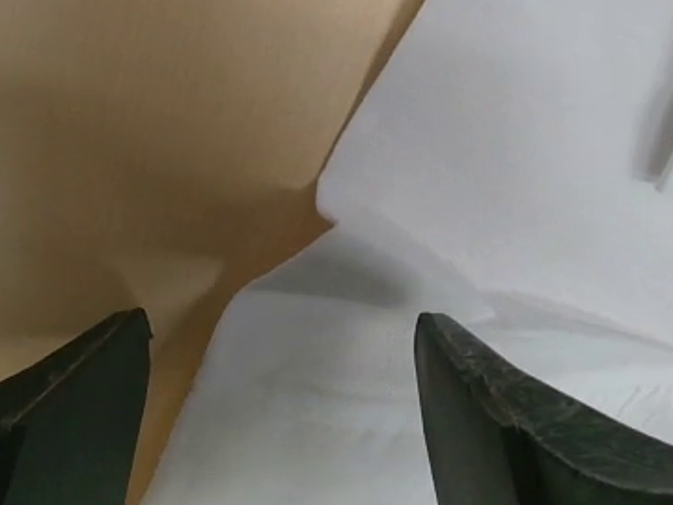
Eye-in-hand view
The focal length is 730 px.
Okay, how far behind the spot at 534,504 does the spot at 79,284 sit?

70 mm

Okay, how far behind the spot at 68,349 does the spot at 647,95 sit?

42 mm

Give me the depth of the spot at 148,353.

145 mm

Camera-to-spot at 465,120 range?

148 mm

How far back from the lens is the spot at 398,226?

155 mm

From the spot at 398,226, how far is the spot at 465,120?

26 mm

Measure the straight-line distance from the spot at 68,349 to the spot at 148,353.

30 mm

